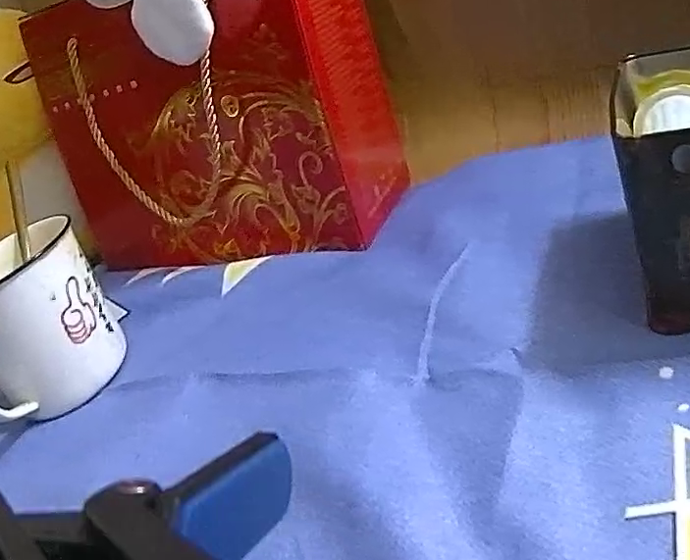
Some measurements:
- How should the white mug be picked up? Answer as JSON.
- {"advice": "Grip it by the handle or body and keep it level, minding the stick-like utensil inside."}
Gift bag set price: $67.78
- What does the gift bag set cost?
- $67.78
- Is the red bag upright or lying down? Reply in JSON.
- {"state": "upright"}
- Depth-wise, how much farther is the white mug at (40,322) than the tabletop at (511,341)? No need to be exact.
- The front-to-back separation from the tabletop at (511,341) back to the white mug at (40,322) is 66mm.
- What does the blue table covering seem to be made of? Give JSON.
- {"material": "fabric"}
